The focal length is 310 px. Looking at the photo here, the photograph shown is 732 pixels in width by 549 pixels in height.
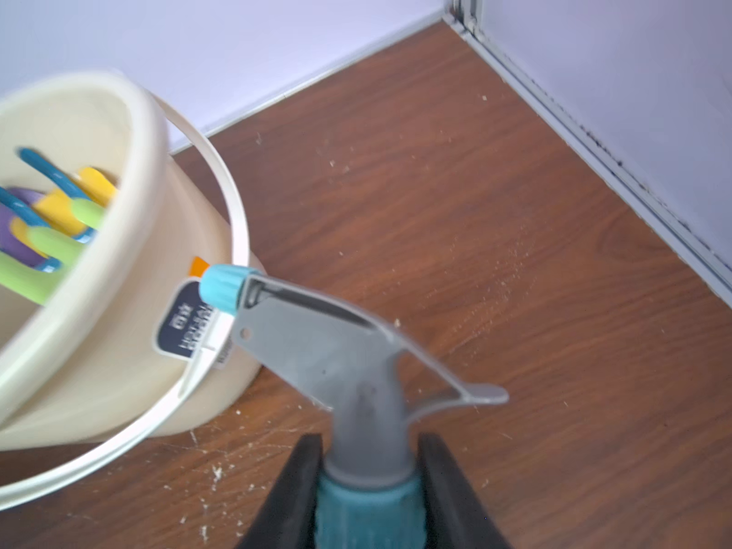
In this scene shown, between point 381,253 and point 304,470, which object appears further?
point 381,253

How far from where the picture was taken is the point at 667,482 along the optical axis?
8.09 inches

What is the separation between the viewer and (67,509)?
0.852ft

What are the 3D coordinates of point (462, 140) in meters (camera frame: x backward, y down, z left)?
(-0.360, -0.145, -0.111)

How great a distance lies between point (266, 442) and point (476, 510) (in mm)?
240

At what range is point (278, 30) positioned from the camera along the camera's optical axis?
0.420 metres

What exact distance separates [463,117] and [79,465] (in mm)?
435

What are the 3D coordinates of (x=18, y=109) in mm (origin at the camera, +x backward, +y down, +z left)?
(-191, -100, 226)

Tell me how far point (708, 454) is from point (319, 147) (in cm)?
43.0

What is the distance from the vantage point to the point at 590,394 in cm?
23.4

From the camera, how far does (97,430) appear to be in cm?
15.9

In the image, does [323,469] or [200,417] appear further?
[200,417]

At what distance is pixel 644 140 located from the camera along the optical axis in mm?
291

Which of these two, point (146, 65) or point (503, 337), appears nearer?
point (503, 337)

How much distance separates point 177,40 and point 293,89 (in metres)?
0.154

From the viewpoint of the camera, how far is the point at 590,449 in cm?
21.9

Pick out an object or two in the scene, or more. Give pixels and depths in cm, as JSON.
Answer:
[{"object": "bucket wall", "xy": [102, 360], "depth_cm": 13.5}, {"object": "metal wall rail", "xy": [614, 166], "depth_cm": 32.3}]

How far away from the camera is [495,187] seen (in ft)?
1.067
